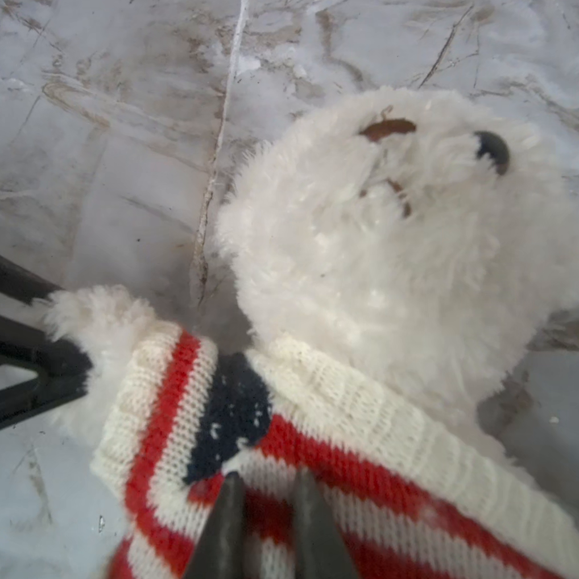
Compared with the jaws, the red-and-white striped sweater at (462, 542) is off to the right.
Compared with the jaws, the dark eye is off to the right.
Compared with the jaws, the teddy bear is off to the right.
Looking through the camera, the teddy bear is about 9.9 centimetres away.
To aim directly at the teddy bear, the end effector must shift, in its own camera frame, up.
For the fingers to point right at the dark eye, the wrist-cam view says move up.
